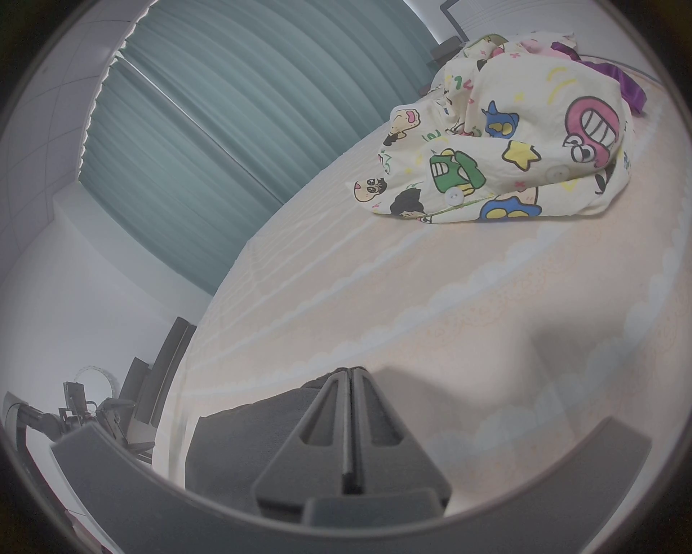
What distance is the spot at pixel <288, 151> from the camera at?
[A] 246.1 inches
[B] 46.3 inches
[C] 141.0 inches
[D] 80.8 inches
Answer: B
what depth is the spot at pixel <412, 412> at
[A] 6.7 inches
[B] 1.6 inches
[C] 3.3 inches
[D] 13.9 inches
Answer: C
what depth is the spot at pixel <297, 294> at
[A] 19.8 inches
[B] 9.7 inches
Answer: B
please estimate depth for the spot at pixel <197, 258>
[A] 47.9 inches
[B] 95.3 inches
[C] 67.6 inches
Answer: C
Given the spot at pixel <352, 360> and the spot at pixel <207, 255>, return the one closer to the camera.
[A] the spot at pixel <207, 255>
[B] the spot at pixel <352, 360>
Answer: B
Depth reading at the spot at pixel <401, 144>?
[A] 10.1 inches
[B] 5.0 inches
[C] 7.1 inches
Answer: C
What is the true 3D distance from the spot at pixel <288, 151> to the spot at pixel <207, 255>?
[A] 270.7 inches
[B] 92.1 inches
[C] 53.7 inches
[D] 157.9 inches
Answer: C
